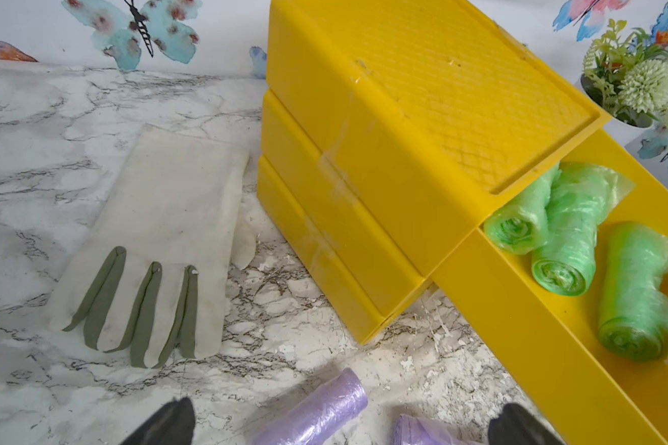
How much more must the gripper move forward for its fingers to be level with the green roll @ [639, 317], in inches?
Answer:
4.0 inches.
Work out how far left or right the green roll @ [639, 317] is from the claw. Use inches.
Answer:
Right: 7.3 inches.
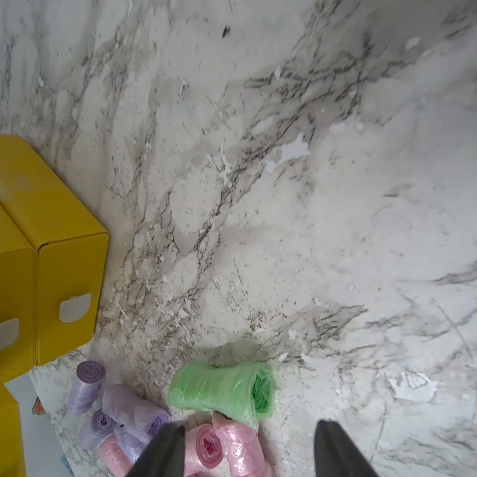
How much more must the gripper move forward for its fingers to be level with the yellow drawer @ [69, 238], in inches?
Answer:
8.6 inches.
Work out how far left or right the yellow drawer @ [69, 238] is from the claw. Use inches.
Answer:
Left: 6.8 inches.
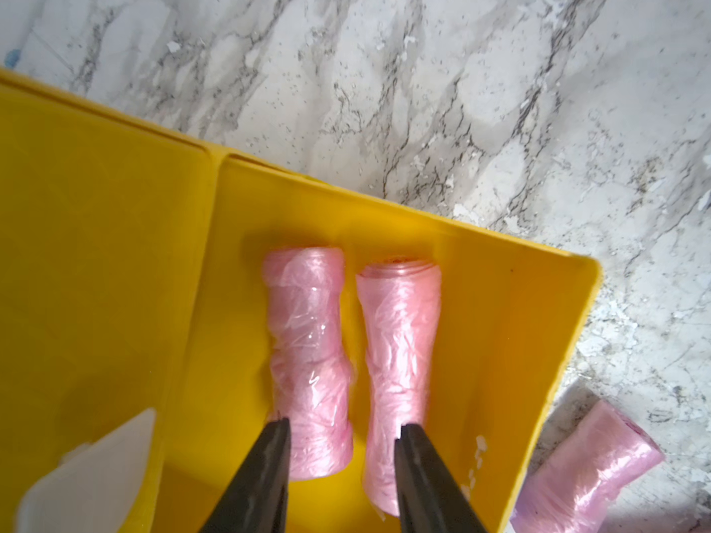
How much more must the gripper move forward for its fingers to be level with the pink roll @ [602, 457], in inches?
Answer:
2.4 inches.
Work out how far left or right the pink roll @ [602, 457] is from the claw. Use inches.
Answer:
Right: 6.2 inches.
